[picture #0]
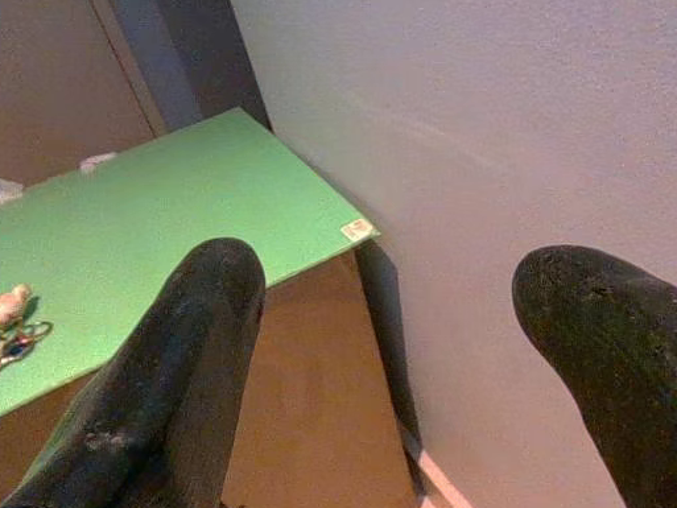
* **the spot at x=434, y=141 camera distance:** 35.4 cm
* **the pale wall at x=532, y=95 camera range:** 25.1 cm
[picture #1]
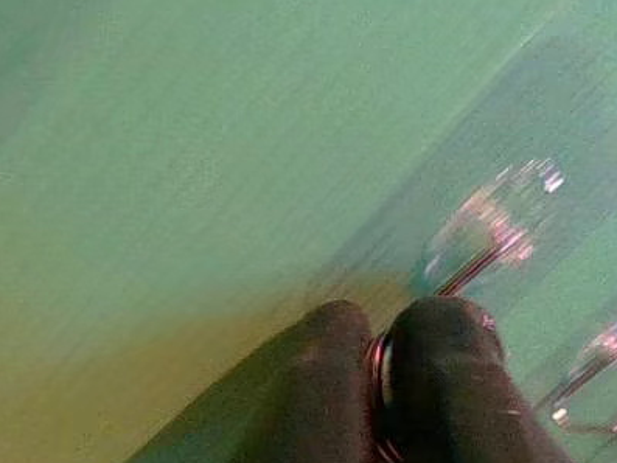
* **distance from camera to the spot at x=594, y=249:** 12.2 cm
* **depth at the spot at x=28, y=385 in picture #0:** 44.0 cm
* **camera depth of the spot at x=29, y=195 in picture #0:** 79.9 cm
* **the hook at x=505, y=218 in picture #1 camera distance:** 10.7 cm
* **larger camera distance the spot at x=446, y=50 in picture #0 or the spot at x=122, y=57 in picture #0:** The spot at x=122, y=57 in picture #0
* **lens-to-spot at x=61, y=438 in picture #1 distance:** 9.2 cm
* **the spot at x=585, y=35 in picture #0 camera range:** 21.0 cm
